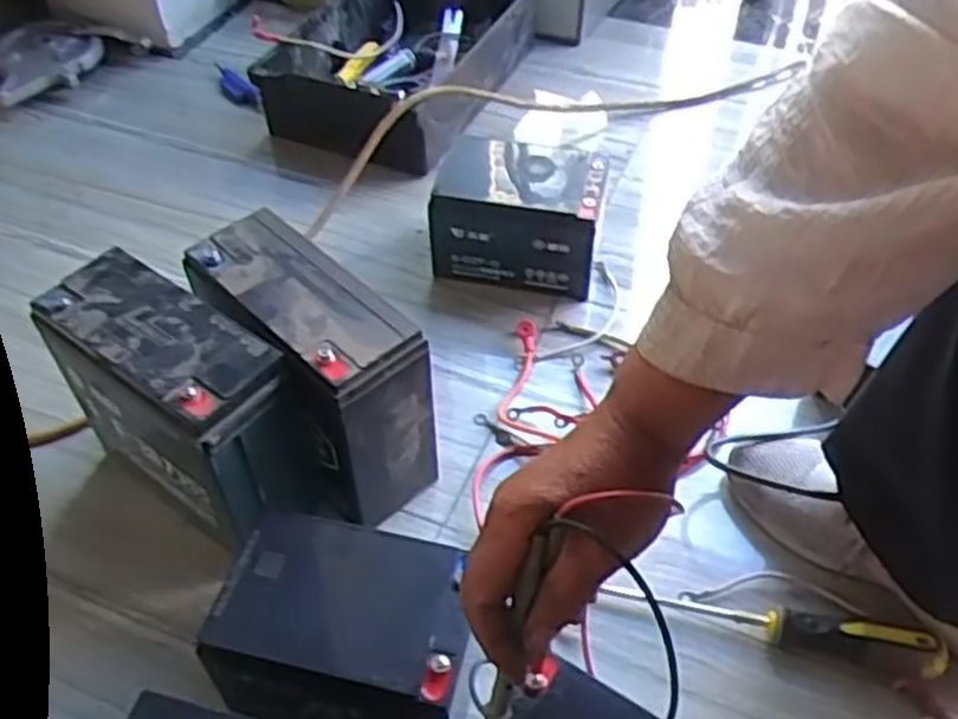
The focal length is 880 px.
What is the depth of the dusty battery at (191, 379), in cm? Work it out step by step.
Opposite edges: (50, 287), (316, 505)
Real size ~ 24.6 cm
Size in the image = sqrt((316 - 50)**2 + (505 - 287)**2) = 344 px
Distance from the camera = focal length * real size / size in the image = 880 * 24.6 / 344 = 62.9 cm
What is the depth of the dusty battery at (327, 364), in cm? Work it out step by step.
Opposite edges: (244, 217), (424, 490)
Real size ~ 25.0 cm
Size in the image = sqrt((424 - 244)**2 + (490 - 217)**2) = 327 px
Distance from the camera = focal length * real size / size in the image = 880 * 25.0 / 327 = 67.3 cm
